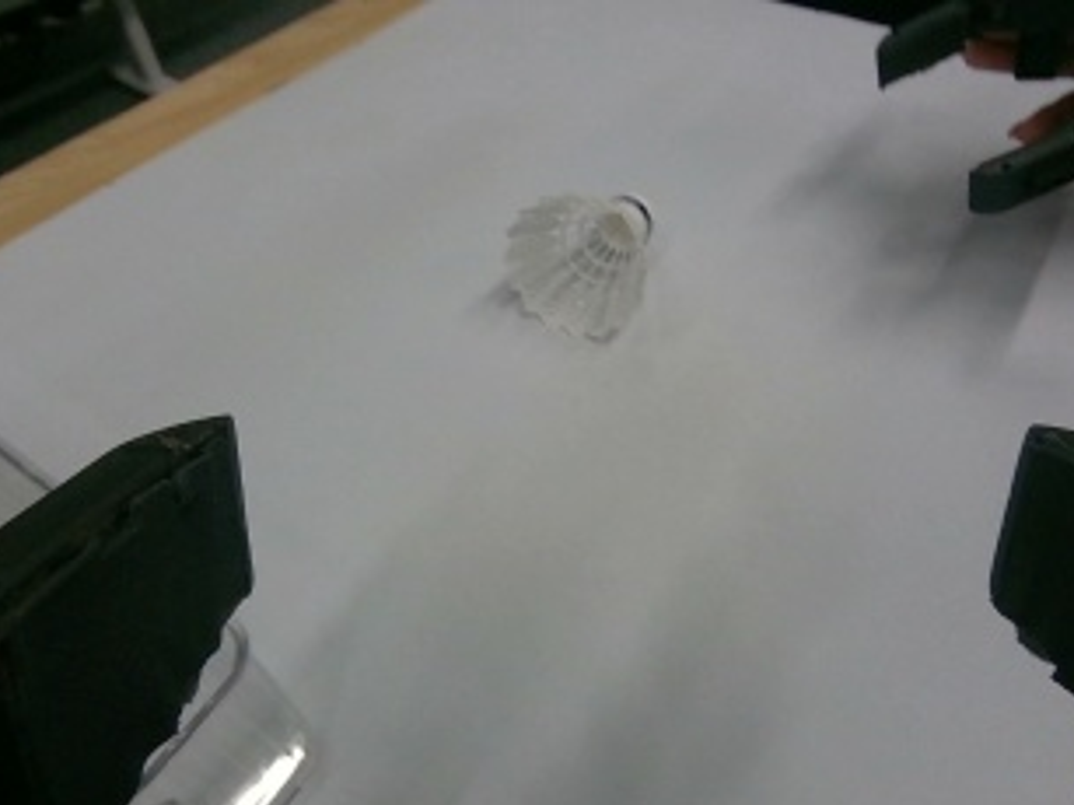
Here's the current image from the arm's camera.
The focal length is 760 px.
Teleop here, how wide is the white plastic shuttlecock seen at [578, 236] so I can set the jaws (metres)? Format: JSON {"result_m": 0.061}
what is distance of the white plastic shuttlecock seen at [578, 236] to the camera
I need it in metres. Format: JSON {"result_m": 0.341}
